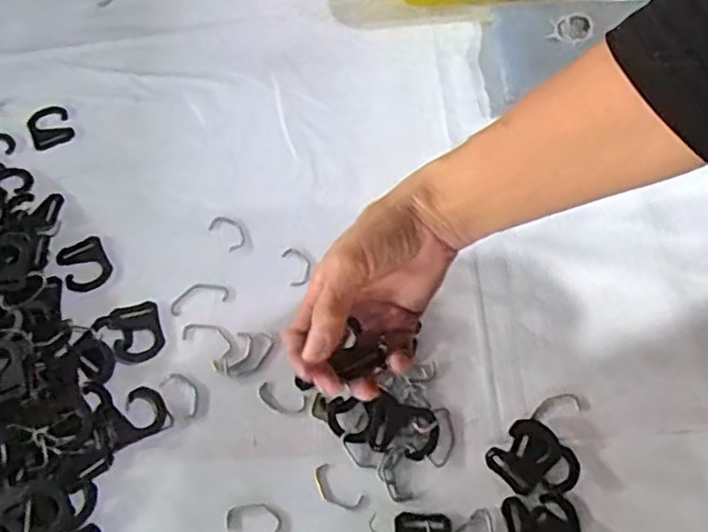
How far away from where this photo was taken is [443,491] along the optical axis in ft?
1.39

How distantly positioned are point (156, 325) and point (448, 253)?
0.734 ft

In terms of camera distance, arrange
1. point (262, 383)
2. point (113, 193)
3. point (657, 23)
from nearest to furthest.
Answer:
point (657, 23), point (262, 383), point (113, 193)

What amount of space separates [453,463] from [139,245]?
0.28m

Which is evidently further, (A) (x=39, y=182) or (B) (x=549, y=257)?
(A) (x=39, y=182)

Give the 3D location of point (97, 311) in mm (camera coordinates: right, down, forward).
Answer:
(-187, 33, 494)

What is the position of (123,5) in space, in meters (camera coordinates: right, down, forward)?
(-0.222, -0.251, 0.651)

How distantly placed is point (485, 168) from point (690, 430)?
8.91 inches

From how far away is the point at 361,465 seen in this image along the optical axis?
1.422 feet

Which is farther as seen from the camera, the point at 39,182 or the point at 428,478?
the point at 39,182

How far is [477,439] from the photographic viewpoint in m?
0.44

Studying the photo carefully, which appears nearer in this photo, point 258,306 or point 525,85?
point 258,306

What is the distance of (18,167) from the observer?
1.849 ft

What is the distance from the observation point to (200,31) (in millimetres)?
631

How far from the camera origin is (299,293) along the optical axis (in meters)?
0.49

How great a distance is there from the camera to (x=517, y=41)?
0.57m

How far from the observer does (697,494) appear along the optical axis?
41.7 centimetres

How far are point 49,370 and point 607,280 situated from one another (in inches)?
15.73

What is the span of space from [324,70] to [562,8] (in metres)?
0.21

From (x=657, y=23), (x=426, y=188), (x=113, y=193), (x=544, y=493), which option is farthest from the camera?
(x=113, y=193)

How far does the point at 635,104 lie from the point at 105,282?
38.4 centimetres

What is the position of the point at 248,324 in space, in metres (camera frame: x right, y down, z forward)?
(-0.076, 0.042, 0.485)

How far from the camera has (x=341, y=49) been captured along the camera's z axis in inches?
24.27
